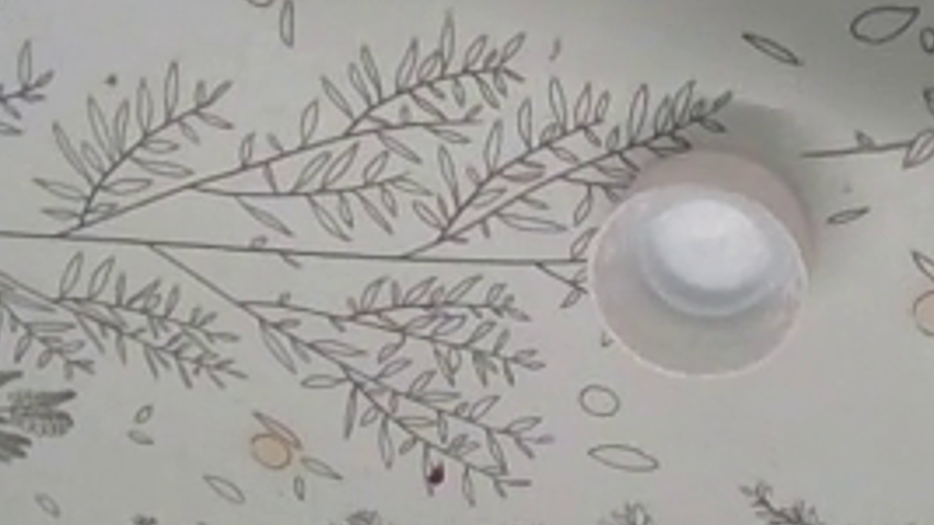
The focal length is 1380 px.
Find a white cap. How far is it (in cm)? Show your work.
Position in the image: (701, 250)
Edges: (589, 264), (806, 264)
Size in pixels = 806 − 589 = 217 px
Actual size ≈ 3.1 cm
Distance from the camera = focal length × actual size / size in pixels = 1380 × 3.1 / 217 = 19.7 cm
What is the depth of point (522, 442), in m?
0.23
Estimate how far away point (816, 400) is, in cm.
21.4
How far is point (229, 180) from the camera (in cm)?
21.8
